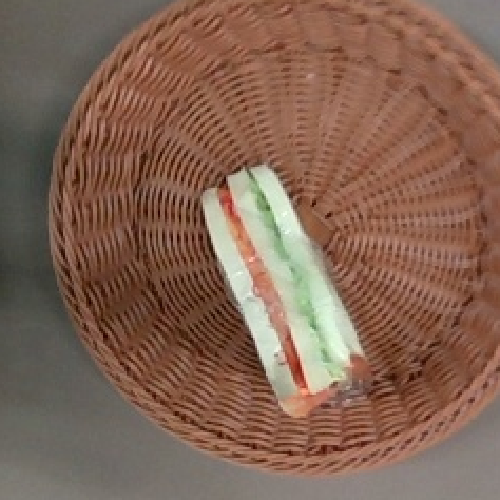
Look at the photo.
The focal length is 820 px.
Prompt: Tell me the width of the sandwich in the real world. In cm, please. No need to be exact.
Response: 5 centimeters

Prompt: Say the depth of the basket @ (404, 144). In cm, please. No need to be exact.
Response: 49 centimeters

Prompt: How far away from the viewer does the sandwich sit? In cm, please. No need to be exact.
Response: 43 centimeters

